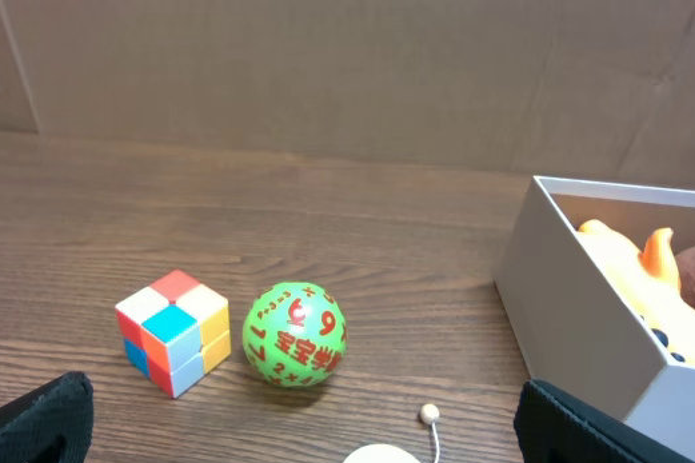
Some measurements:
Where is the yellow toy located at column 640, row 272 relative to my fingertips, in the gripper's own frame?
Shift 221mm right, 71mm down and 176mm forward.
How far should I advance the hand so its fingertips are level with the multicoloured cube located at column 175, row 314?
Something like 144mm.
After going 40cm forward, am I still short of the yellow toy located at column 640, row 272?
Nope.
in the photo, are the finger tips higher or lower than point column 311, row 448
The finger tips are higher in the photo.
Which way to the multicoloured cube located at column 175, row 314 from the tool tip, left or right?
Going by the photo, left.
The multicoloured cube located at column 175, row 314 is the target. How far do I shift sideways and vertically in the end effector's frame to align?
It's 80mm left and 82mm down.
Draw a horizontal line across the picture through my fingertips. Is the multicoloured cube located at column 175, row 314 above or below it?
The multicoloured cube located at column 175, row 314 appears above the fingertips in the picture.
